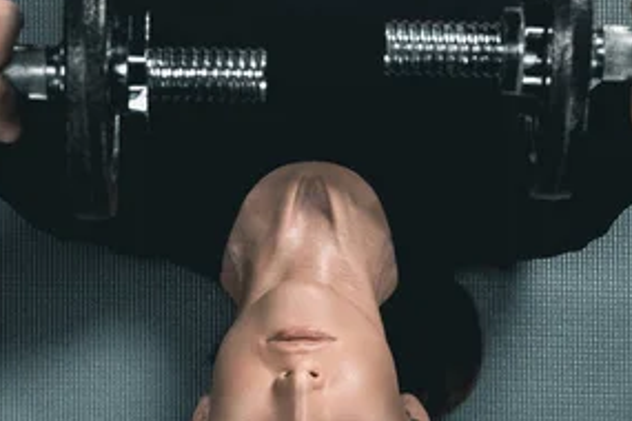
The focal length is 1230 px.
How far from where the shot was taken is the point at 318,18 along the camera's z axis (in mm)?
1229

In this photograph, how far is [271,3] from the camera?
4.05ft

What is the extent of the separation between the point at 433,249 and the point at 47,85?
473mm

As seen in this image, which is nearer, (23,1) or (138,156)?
(138,156)

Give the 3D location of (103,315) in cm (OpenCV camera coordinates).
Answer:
(-27, 13, 155)

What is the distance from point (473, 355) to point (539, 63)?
55cm

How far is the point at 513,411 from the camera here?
1.55 m

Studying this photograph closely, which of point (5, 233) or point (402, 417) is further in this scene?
point (5, 233)

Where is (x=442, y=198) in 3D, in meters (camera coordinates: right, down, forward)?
(0.13, -0.01, 1.30)

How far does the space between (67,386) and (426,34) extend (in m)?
0.73

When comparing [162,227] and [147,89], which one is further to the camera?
[162,227]

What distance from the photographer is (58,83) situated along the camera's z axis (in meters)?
1.08

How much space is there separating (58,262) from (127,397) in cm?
19

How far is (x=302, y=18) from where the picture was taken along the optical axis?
1.23 m

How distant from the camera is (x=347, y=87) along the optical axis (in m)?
1.24

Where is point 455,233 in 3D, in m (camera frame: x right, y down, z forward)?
(0.15, 0.03, 1.33)

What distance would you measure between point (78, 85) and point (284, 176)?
351 mm

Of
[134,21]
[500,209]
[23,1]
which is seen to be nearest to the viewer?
[134,21]

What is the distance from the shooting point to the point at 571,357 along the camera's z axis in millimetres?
1548

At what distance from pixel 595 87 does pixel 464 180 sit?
164 mm

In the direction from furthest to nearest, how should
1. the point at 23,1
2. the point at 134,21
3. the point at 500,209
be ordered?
the point at 23,1 > the point at 500,209 > the point at 134,21

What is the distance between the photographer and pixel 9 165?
118 cm

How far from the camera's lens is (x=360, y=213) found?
4.14ft
